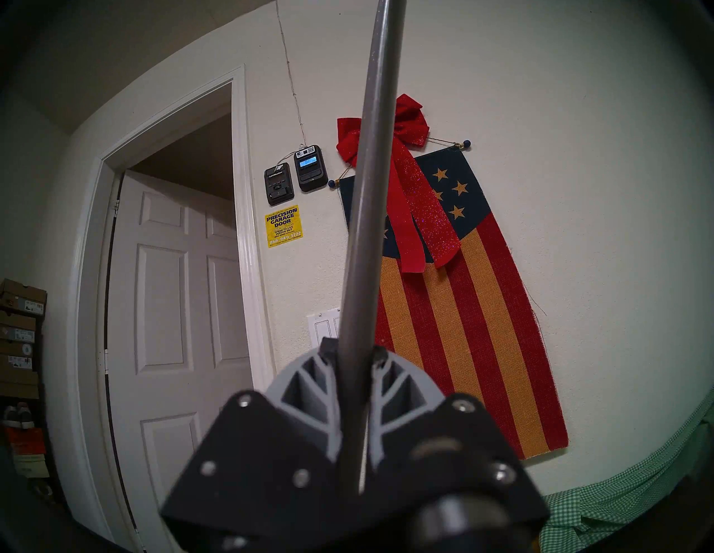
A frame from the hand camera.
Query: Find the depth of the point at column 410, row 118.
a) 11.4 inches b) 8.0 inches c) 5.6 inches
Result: b) 8.0 inches
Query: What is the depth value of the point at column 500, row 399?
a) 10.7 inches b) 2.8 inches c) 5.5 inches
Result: c) 5.5 inches
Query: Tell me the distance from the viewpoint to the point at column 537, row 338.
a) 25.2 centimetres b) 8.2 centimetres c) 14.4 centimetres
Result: c) 14.4 centimetres
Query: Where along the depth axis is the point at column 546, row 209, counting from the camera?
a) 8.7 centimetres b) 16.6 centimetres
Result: b) 16.6 centimetres
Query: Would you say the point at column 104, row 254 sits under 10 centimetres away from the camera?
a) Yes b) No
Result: b) No
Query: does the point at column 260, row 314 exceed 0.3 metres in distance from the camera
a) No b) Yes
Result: a) No
